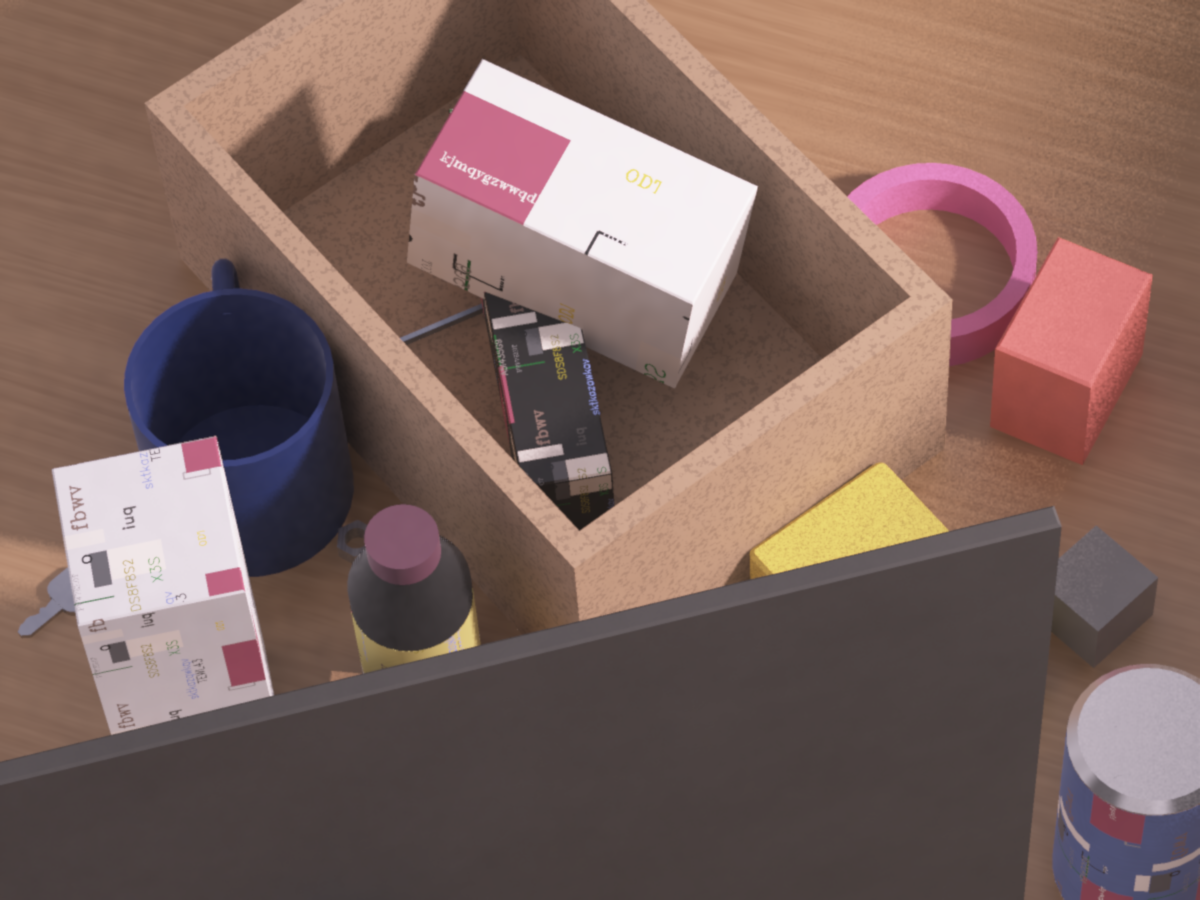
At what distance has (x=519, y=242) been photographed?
179.7 centimetres

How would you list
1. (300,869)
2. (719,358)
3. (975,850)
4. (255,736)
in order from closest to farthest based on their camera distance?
1. (255,736)
2. (300,869)
3. (975,850)
4. (719,358)

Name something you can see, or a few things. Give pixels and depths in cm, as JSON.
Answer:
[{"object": "box", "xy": [579, 221], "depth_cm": 178.5}]

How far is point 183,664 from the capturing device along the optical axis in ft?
5.497

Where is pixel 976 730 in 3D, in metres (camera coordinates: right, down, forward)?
(0.128, 0.095, 1.442)

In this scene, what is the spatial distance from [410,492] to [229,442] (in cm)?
9.2

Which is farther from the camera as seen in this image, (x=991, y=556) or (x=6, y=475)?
(x=6, y=475)

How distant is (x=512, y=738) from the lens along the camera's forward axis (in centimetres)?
136.2

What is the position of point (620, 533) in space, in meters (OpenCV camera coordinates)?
(0.008, 0.034, 1.708)

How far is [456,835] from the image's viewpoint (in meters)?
1.410

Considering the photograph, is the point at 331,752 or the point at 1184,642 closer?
the point at 331,752

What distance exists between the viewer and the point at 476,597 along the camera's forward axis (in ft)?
6.013

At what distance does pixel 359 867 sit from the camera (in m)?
1.412

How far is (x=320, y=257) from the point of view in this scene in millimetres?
1783

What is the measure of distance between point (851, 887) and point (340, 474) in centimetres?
39.4

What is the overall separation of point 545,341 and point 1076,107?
29.3cm

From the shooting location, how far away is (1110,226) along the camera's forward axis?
6.293 ft

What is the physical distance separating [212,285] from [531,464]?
16.0 centimetres
